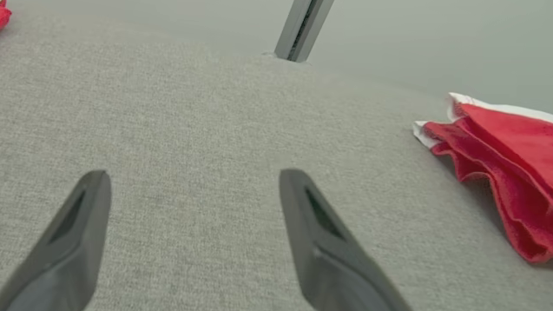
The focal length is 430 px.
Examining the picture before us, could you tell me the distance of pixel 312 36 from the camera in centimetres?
80.8

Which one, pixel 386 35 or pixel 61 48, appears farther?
pixel 386 35

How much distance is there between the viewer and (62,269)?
70 millimetres

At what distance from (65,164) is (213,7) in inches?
23.26

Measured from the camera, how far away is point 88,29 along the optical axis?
0.35 metres

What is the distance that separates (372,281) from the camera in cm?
7.5

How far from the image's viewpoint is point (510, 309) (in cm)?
24.8

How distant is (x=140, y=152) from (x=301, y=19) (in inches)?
24.08

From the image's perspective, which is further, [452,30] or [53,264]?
[452,30]

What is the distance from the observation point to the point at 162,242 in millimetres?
195

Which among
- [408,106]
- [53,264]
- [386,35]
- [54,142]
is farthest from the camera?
[386,35]

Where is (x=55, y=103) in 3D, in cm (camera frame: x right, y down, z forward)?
(-13.7, -3.2, 24.6)

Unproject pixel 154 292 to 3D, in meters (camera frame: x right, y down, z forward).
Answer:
(-0.052, 0.058, 0.175)

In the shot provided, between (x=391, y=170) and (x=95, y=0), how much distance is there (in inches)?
24.03

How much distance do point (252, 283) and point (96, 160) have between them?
0.11m

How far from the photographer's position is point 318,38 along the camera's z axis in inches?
31.95

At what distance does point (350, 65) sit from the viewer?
849 mm

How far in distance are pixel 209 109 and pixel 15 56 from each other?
14.5 cm

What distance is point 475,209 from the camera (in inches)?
12.35

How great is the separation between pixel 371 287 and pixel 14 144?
0.21 meters

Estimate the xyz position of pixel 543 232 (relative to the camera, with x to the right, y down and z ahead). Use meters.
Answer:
(0.163, 0.048, 0.289)

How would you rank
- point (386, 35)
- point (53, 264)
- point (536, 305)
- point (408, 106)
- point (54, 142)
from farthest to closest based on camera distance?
1. point (386, 35)
2. point (408, 106)
3. point (536, 305)
4. point (54, 142)
5. point (53, 264)

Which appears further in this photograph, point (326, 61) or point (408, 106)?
point (326, 61)
